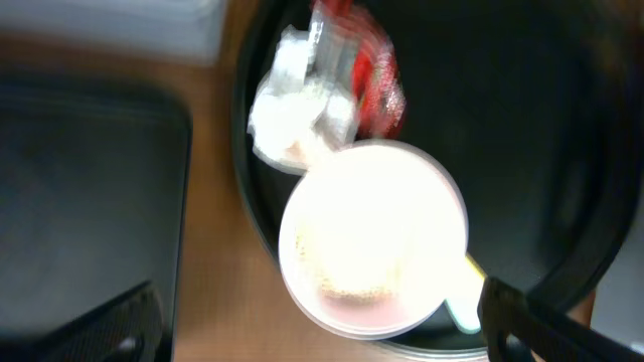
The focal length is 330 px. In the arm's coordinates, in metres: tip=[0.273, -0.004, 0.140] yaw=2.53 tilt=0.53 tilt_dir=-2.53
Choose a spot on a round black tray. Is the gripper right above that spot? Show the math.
Round black tray: pixel (524, 109)
Where the gripper would land: (286, 243)
Offset right in the image ~ 0.217 m
Offset up in the image ~ 0.108 m
Image right, in the arm's axes = (cos(yaw), sin(yaw)) = (cos(2.53), sin(2.53)) = (-0.819, 0.574)
Image up, in the arm's axes = (-sin(yaw), cos(yaw)) = (-0.574, -0.819)
Move = offset right * image right + offset up * image up = 0.217 * (-0.819, 0.574) + 0.108 * (-0.574, -0.819) = (-0.240, 0.036) m
Goal = tip + move = (0.273, -0.004) + (-0.240, 0.036) = (0.033, 0.032) m
Distance to move = sqrt((-0.240)**2 + 0.036**2) = 0.243 m
Lined up (within 0.02 m)? 0.243 >= 0.02, so no
